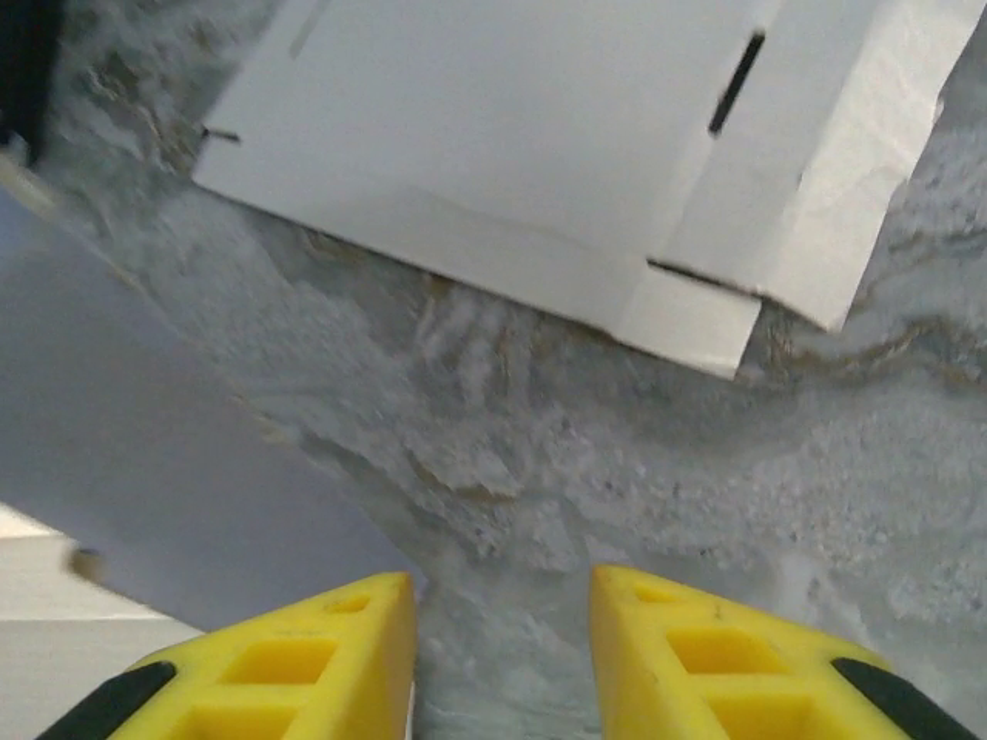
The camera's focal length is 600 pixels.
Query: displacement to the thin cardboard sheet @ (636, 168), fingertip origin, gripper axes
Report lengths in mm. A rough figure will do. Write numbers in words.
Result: right by forty-five millimetres, up by forty-eight millimetres, forward by one hundred thirty-six millimetres
